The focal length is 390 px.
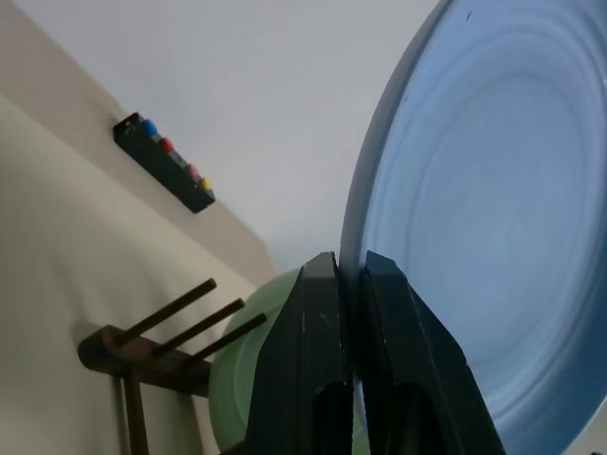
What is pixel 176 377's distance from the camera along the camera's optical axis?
0.28 metres

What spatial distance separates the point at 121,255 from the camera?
1.104 ft

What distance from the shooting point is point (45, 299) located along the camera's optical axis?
23.8 centimetres

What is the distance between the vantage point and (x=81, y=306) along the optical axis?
0.26m

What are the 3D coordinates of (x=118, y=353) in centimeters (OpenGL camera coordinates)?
(-11.4, -7.8, -23.8)

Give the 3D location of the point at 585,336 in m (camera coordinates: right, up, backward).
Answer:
(0.140, -0.054, -0.188)

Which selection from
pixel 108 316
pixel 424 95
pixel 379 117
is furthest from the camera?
pixel 108 316

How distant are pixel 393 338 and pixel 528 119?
0.12 m

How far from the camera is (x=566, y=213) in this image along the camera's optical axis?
17.1 centimetres

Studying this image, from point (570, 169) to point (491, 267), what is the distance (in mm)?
63

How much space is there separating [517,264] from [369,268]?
0.10 meters

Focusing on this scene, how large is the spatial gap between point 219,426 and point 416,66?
267 mm

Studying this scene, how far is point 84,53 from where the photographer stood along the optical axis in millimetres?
511

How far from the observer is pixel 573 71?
0.15 m

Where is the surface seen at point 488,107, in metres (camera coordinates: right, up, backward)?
(0.061, 0.040, -0.128)

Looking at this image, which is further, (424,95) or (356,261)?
(424,95)

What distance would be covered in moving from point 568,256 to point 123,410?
26.5cm

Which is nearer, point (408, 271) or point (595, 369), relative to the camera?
point (408, 271)

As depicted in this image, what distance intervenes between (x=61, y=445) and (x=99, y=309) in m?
0.10

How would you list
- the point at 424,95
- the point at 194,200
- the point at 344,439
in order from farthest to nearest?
the point at 194,200, the point at 424,95, the point at 344,439

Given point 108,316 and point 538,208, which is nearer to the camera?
point 538,208

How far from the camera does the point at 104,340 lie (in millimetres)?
235

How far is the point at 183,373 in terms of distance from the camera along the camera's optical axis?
282mm
